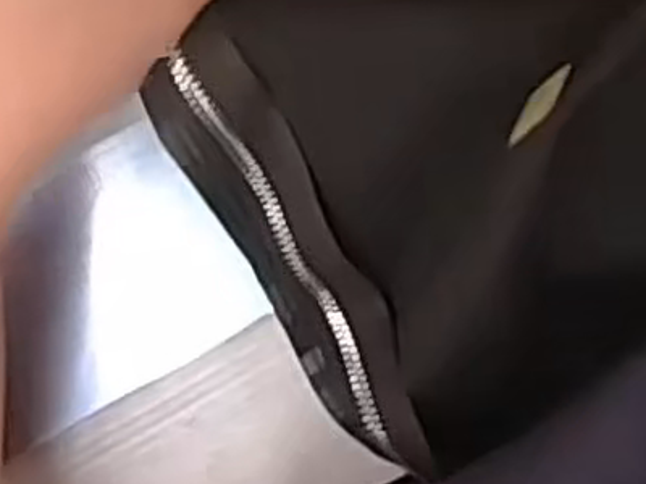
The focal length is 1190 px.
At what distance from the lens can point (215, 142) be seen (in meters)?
0.33

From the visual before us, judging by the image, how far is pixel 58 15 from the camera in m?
0.28

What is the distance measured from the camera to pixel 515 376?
0.34 metres

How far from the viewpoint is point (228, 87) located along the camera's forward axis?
1.068 feet

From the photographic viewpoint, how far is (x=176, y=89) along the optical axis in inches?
12.73

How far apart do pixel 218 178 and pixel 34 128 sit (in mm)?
65

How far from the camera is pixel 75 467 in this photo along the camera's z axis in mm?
405

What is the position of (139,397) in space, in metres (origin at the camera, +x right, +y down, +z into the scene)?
(-0.059, 0.050, 0.398)

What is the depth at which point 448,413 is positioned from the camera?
34.3 centimetres

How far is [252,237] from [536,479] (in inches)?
4.38

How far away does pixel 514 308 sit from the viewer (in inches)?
13.07

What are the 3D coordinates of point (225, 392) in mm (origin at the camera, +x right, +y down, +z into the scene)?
(-32, 49, 400)

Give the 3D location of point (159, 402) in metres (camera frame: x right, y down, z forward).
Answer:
(-0.053, 0.052, 0.399)

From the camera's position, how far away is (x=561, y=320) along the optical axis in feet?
1.09
